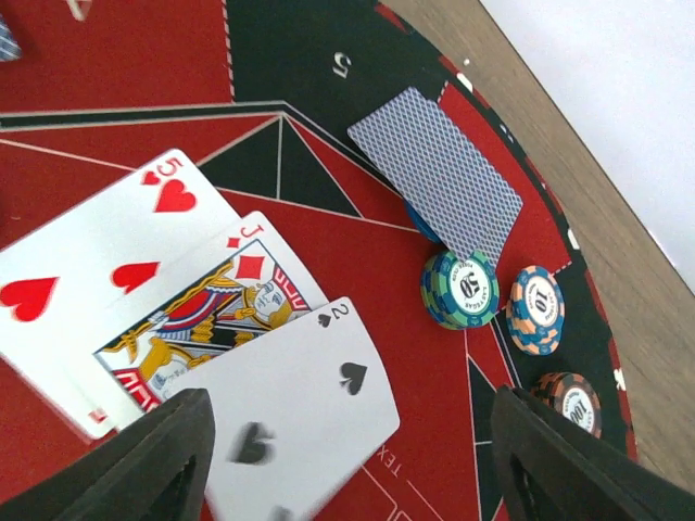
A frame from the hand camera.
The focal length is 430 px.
[request] Along the approach vector, what's the offset from the TCP to the blue-checked playing card at [411, 140]?
[reply] about 15.5 cm
[request] Quick one: fingertip distance to the BCG card at [302, 396]?
[reply] about 7.0 cm
[request] What translation, sideways and vertical only, points the jaws at the blue-checked playing card at [411, 140]?
[reply] right by 3.0 cm / up by 3.5 cm
